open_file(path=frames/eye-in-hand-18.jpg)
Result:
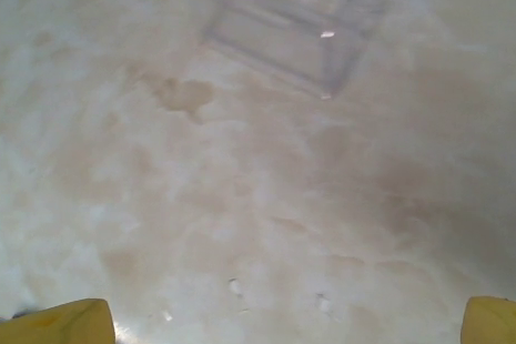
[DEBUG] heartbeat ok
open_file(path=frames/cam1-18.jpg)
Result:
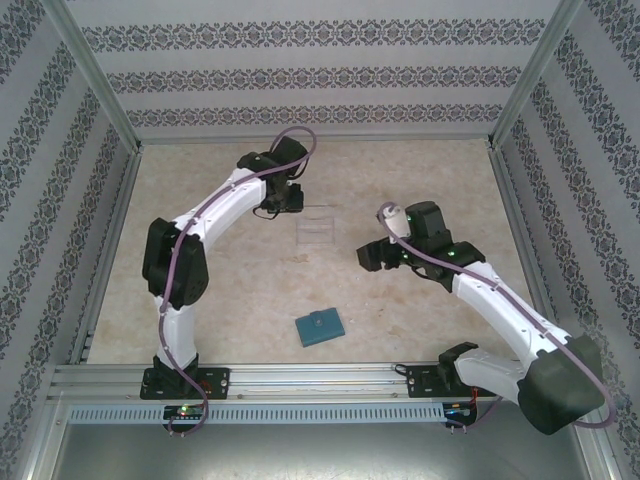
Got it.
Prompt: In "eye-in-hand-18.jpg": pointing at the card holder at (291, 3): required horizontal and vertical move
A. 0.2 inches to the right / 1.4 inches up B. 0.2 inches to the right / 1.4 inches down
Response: A. 0.2 inches to the right / 1.4 inches up

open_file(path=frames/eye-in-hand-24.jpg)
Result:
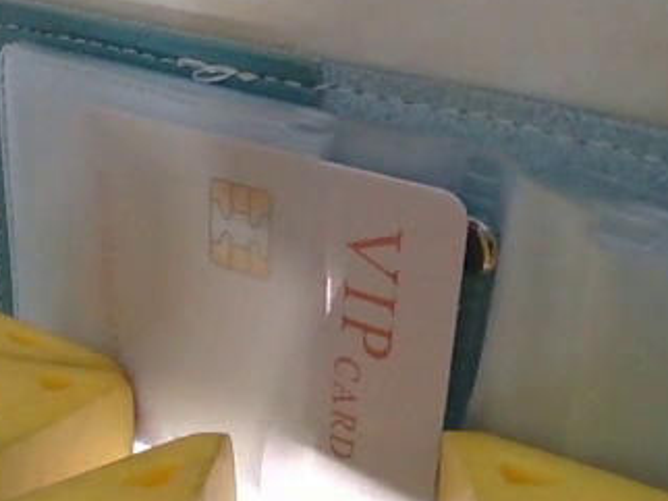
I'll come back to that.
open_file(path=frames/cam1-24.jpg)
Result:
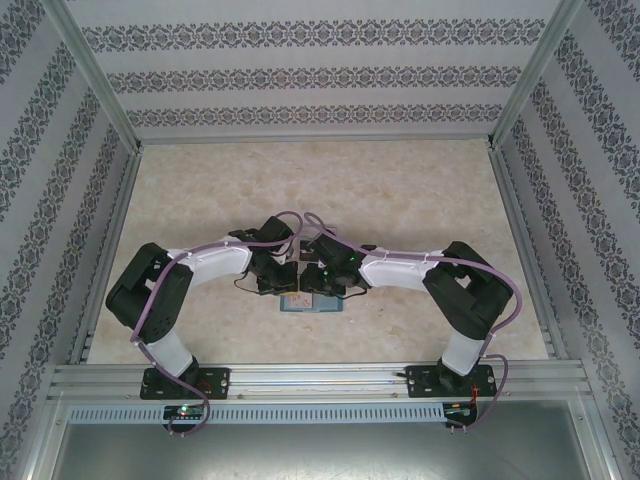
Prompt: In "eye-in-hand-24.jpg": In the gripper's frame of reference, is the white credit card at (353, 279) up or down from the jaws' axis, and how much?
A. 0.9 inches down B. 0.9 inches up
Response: B. 0.9 inches up

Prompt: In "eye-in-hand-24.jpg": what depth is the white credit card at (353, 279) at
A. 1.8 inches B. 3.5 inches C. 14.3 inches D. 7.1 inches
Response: B. 3.5 inches

